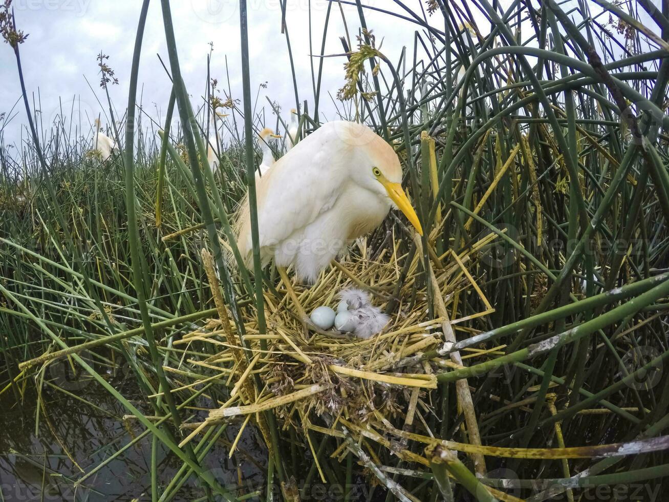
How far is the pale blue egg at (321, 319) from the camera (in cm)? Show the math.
Edge pixels: (309, 317), (335, 317)
Real size ~ 7.4 cm
Size in the image = 335 - 309 = 26 px
Focal length ~ 400 px
Depth = focal length * real size / size in the image = 400 * 7.4 / 26 = 113.8 cm
